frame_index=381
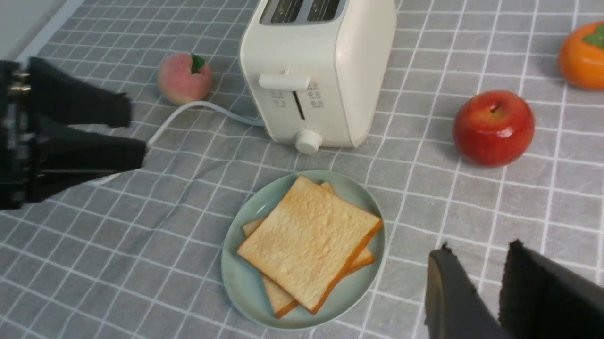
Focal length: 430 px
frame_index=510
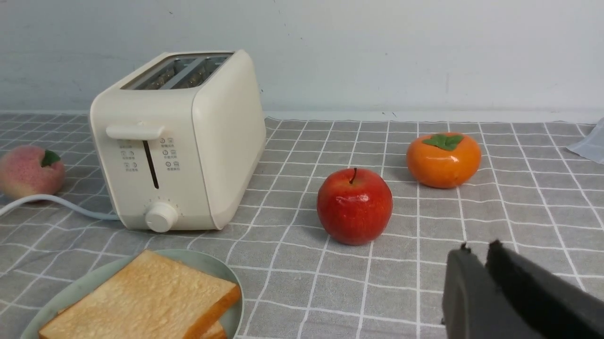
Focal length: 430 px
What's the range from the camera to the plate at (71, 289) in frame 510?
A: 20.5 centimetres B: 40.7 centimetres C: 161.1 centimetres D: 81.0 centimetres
B

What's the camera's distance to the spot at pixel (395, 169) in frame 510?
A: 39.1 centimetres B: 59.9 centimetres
B

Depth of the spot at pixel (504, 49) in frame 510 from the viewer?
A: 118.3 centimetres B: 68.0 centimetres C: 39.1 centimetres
B

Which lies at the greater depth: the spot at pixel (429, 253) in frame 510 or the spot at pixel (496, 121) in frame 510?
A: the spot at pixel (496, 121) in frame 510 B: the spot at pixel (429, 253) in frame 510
A

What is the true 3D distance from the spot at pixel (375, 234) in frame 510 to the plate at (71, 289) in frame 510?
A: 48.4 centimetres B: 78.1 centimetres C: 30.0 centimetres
C

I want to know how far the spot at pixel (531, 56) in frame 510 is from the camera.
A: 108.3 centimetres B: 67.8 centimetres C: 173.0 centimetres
B

